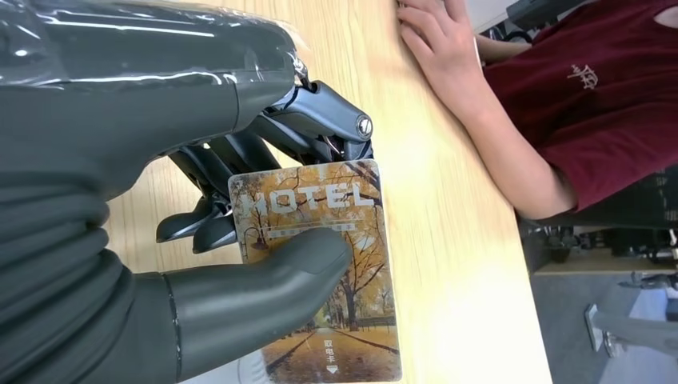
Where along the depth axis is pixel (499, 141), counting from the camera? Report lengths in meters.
Maybe 0.442m.
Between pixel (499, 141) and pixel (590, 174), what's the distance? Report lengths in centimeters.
approx 14.3cm
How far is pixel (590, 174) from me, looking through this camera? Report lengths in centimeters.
The camera is 46.3cm from pixel (590, 174).
